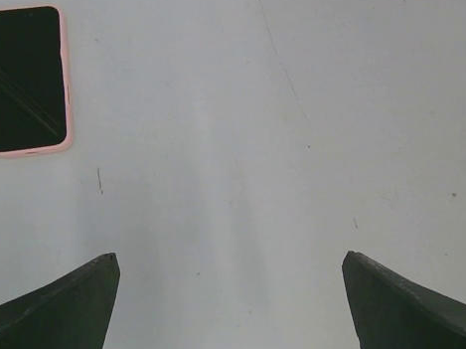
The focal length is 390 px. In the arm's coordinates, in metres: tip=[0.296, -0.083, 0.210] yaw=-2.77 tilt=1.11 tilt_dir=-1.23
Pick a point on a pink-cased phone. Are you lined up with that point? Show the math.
Pink-cased phone: pixel (65, 145)
Spot straight below the gripper: (221, 282)
Error right in the image: about -0.143 m
Error up in the image: about 0.123 m
Image right, in the arm's axes = (cos(yaw), sin(yaw)) = (cos(-2.77), sin(-2.77)) = (-0.932, -0.363)
Image up, in the arm's axes = (-sin(yaw), cos(yaw)) = (0.363, -0.932)
Move = error right * image right + error up * image up = -0.143 * (-0.932, -0.363) + 0.123 * (0.363, -0.932) = (0.178, -0.063) m
New position = tip + move = (0.296, -0.083) + (0.178, -0.063) = (0.474, -0.146) m
Length of the move = sqrt(0.178^2 + (-0.063)^2) = 0.189 m
Lined up (within 0.02 m)? 0.189 >= 0.02, so no
